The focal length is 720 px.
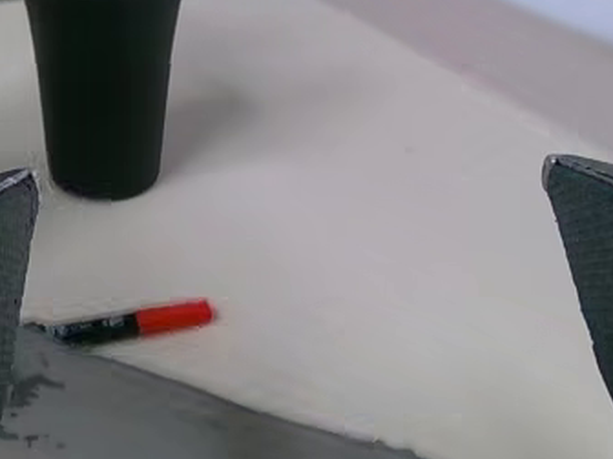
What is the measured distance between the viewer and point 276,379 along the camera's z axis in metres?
0.278

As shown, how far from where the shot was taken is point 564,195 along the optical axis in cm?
10.2

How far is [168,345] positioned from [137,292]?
0.116 ft

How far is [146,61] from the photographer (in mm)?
335

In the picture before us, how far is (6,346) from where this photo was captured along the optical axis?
85 millimetres

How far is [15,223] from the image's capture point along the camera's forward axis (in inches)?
3.53

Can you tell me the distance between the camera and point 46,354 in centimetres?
26.5

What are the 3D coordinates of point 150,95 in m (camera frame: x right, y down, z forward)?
(-0.078, -0.067, 0.351)

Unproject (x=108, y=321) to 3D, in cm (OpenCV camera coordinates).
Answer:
(-8.0, 3.7, 28.9)

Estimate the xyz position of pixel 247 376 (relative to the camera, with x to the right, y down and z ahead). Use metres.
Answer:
(-0.023, 0.055, 0.279)

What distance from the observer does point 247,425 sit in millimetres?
251

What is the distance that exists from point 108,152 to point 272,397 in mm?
153

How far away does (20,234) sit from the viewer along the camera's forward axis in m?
0.091

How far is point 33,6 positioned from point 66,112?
54 mm

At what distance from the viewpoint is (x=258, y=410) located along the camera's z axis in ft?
0.847

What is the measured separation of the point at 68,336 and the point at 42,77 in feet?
0.426
